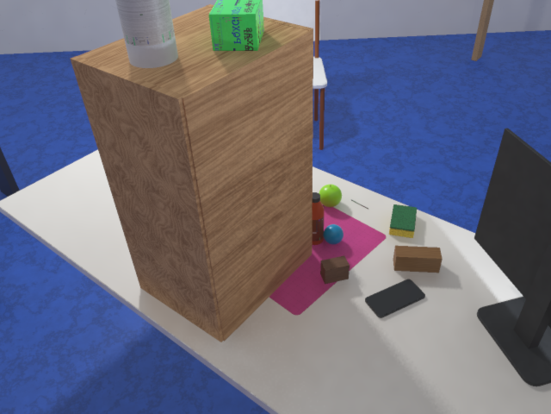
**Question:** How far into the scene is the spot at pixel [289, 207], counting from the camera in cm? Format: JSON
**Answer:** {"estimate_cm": 121}

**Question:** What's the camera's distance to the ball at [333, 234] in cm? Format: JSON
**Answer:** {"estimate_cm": 140}

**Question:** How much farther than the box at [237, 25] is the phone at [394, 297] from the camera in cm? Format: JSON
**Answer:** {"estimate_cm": 35}

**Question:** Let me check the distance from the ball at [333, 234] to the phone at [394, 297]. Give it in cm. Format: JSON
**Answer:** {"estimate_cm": 25}

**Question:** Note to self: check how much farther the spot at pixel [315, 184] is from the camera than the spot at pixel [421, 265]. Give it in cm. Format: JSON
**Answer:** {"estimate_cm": 34}

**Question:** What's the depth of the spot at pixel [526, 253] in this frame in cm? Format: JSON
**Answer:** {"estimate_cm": 111}

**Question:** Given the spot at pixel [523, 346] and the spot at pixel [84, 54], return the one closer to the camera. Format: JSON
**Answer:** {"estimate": "spot at pixel [84, 54]"}

